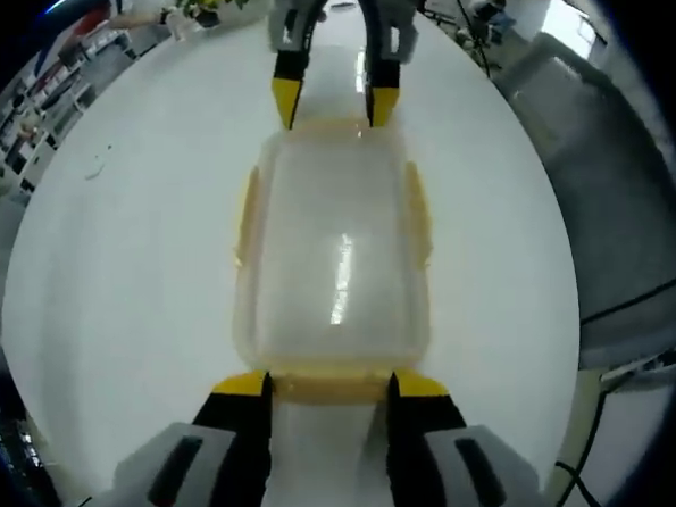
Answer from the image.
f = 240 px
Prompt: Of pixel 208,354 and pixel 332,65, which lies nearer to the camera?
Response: That would be pixel 208,354.

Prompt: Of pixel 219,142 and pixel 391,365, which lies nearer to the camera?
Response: That would be pixel 391,365.

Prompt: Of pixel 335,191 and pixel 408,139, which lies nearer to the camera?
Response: That would be pixel 335,191.

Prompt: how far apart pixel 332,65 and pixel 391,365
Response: Around 337 millimeters.

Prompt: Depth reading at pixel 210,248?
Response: It's 150 millimeters away.

